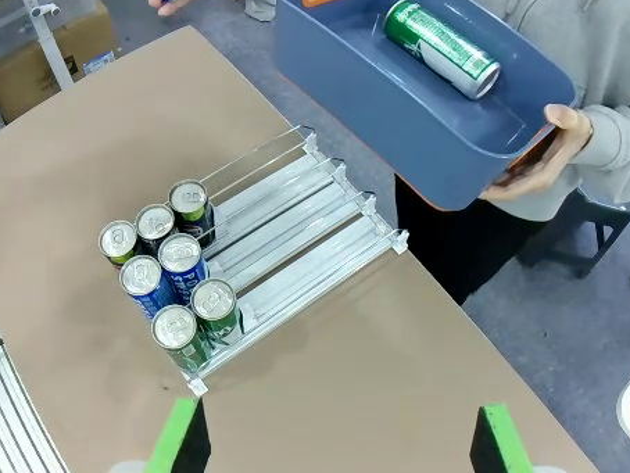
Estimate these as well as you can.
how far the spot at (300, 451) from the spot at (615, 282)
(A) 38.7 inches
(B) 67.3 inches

(B) 67.3 inches

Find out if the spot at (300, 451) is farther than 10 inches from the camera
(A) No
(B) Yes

(B) Yes

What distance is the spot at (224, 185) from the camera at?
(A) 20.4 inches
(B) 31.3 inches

(B) 31.3 inches

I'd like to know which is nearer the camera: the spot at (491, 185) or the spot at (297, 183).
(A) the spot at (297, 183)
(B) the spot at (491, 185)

(B) the spot at (491, 185)

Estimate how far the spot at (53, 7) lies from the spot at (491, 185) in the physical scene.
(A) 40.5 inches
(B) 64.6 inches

(B) 64.6 inches

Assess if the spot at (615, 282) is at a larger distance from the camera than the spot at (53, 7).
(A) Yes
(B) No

(A) Yes

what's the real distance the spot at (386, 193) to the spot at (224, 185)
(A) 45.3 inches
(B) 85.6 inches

(A) 45.3 inches

